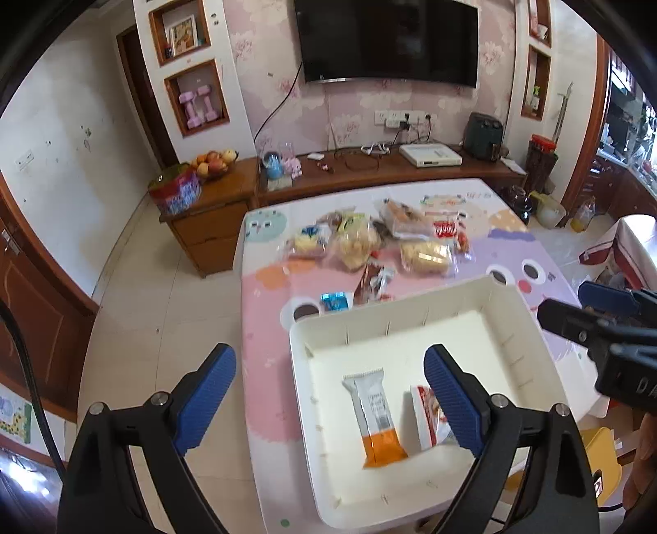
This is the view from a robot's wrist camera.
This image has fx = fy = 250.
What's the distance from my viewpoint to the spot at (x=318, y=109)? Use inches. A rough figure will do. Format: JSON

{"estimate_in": 46}

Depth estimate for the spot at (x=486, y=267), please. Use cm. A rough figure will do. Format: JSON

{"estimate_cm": 40}

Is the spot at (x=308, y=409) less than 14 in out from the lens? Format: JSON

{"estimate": true}

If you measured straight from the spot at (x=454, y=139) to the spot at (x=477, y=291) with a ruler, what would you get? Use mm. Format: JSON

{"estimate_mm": 1581}

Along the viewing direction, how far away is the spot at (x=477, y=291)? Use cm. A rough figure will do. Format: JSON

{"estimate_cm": 32}

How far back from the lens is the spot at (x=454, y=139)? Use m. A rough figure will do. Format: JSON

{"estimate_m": 1.38}

